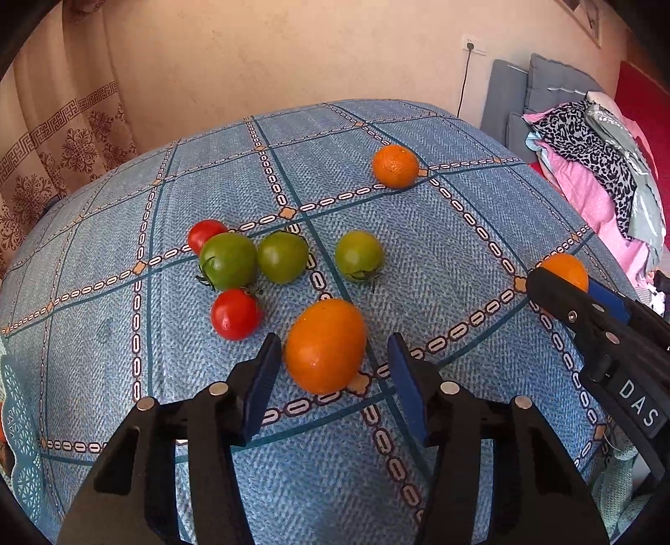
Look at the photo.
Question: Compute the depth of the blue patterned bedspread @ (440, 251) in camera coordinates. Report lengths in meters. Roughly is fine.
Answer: It's roughly 0.16 meters from the lens.

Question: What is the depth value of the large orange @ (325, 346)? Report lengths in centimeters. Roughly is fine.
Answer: It's 10 centimeters away.

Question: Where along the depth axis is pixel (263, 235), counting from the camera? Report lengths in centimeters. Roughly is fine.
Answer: Roughly 17 centimeters from the viewpoint.

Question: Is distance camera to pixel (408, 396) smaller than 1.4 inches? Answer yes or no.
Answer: no

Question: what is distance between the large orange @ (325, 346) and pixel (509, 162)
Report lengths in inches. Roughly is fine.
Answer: My estimate is 12 inches.

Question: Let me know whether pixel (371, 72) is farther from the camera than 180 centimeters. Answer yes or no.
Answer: no

